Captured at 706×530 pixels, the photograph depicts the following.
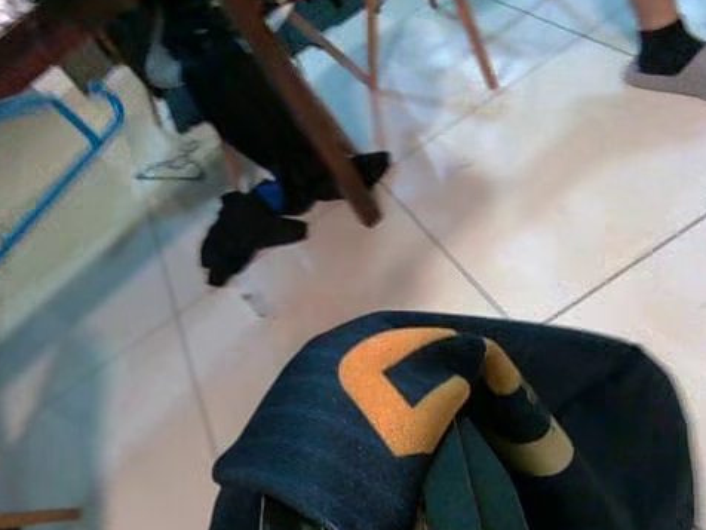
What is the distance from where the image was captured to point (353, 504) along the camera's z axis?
0.067 meters

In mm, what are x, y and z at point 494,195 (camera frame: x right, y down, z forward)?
(258, -128, 1130)

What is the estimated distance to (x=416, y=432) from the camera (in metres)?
0.075

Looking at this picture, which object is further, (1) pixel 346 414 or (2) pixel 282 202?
(2) pixel 282 202

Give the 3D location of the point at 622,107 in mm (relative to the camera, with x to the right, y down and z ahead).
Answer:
(485, -284, 1127)

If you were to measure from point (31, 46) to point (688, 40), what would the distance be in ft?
3.341

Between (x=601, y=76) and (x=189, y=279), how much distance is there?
0.967 meters

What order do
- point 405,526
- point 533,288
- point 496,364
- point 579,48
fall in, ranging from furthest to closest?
point 579,48, point 533,288, point 496,364, point 405,526

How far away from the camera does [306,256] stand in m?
1.261

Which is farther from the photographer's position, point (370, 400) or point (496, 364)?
point (496, 364)

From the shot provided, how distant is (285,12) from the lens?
1.118m

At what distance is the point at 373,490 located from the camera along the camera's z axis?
0.069 metres

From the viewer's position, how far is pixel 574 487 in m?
0.114

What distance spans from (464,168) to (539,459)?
1.138 m

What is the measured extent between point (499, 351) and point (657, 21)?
3.722ft

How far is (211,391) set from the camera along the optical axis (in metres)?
1.145

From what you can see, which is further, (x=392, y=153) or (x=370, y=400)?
(x=392, y=153)

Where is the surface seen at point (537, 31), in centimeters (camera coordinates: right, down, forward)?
(40.9, -51.9, 137.8)

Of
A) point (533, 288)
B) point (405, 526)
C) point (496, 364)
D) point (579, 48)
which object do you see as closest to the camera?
point (405, 526)

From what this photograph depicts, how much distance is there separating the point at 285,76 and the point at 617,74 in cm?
64.8

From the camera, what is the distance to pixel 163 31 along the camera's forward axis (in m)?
1.296

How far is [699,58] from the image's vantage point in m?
1.030
